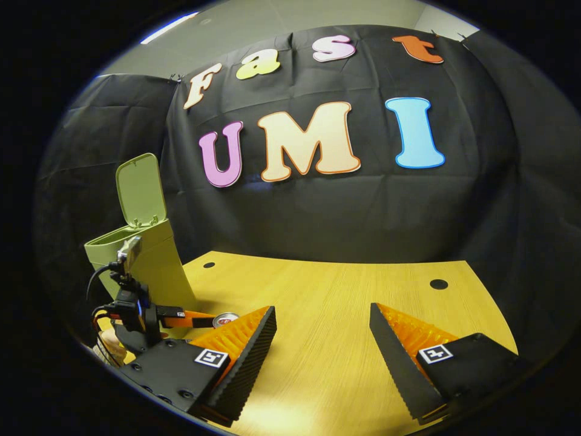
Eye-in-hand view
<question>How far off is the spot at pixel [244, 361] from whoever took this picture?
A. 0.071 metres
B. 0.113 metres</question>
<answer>A</answer>
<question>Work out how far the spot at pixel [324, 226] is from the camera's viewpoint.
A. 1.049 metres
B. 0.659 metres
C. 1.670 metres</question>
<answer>B</answer>
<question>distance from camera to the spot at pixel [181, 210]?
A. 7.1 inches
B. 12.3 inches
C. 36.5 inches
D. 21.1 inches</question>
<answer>C</answer>
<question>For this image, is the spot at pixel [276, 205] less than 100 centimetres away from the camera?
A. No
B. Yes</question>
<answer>B</answer>
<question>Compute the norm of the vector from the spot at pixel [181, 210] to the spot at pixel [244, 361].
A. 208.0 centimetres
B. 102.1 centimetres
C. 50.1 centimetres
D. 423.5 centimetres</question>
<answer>B</answer>
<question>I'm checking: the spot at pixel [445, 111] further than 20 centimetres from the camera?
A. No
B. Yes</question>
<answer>B</answer>
